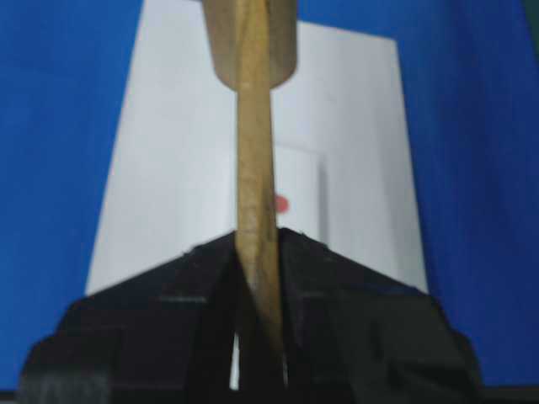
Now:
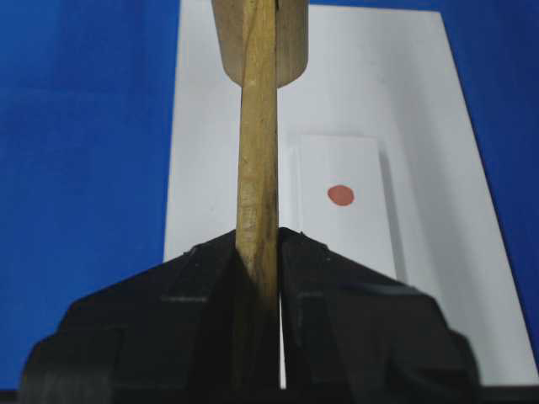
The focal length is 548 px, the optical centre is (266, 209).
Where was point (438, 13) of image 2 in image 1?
[393, 42]
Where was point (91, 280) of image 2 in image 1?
[21, 265]
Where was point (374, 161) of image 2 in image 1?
[312, 175]
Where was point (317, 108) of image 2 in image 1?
hidden
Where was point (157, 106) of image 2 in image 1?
[109, 100]
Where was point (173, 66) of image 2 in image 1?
[129, 62]
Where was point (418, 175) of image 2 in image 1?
[354, 193]
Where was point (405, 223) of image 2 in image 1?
[336, 238]
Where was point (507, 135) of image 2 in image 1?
[442, 164]
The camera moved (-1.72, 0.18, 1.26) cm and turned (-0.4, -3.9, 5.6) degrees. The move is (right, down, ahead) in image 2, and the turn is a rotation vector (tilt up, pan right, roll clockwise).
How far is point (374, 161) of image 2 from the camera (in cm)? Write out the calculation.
In image 1: (312, 175)
Lens distortion: small
Without the rotation = (312, 175) rotated by (0.4, 3.9, -5.6) degrees = (346, 165)
Disparity in x = 346 - 374 = -28 px
Pixels from centre = 346 - 266 = 80 px
Depth = (focal length * move right - pixels from centre * move ahead) / disparity = (548 * (-1.72) - 80 * 1.26) / (-28) = (-942.56 - 100.8) / (-28) = -1043.36 / (-28) = 37.3 cm
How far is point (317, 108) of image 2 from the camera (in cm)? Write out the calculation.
In image 1: hidden, so can't triangulate
Depth by eye ~ 41.5 cm
